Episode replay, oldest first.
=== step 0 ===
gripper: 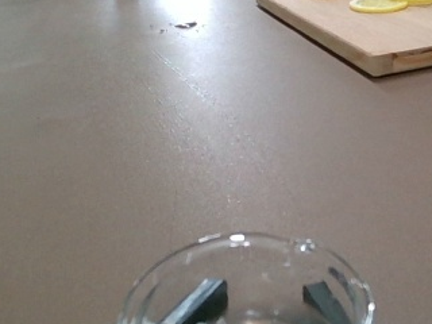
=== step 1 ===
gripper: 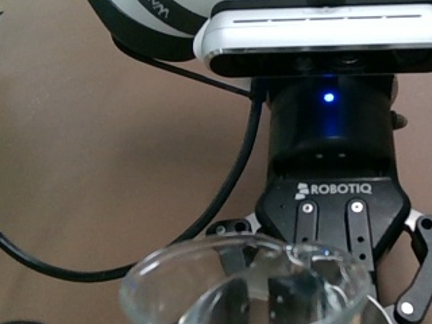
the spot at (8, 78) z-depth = 66.9 centimetres
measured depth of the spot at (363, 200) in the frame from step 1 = 23.5 centimetres
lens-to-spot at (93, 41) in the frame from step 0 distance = 57.7 centimetres
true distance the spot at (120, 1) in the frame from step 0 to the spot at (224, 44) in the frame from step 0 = 32.4 centimetres
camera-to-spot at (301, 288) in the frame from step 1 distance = 14.4 centimetres
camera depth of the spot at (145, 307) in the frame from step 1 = 13.2 centimetres
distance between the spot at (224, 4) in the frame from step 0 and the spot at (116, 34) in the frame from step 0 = 15.9 centimetres
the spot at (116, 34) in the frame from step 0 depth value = 59.8 centimetres
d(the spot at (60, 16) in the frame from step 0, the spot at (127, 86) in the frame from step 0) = 35.5 centimetres
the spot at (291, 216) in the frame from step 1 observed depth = 24.1 centimetres
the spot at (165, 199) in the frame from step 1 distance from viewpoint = 45.9 centimetres
